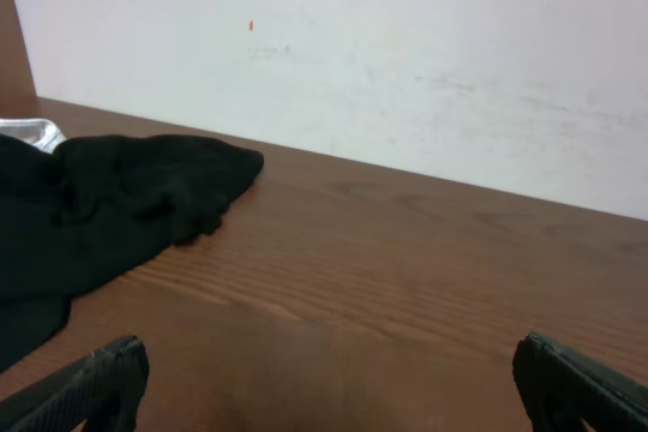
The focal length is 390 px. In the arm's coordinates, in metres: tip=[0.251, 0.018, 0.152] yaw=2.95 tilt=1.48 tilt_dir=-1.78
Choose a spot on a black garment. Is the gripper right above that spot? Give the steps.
Black garment: at (61, 216)
Going straight down, the gripper lands: below the picture
Offset right in the picture: about -0.210 m
Offset up in the picture: about 0.217 m
Picture right, in the arm's axes = (cos(yaw), sin(yaw)) = (cos(2.95), sin(2.95)) = (-0.982, 0.190)
Picture up, in the arm's axes = (-sin(yaw), cos(yaw)) = (-0.190, -0.982)
Move = offset right * picture right + offset up * picture up = -0.210 * (-0.982, 0.190) + 0.217 * (-0.190, -0.982) = (0.165, -0.253) m
Target = tip + move = (0.251, 0.018) + (0.165, -0.253) = (0.416, -0.235) m
Distance to move = sqrt(0.165^2 + (-0.253)^2) = 0.302 m
Lined up (within 0.02 m)? 0.302 >= 0.02, so no
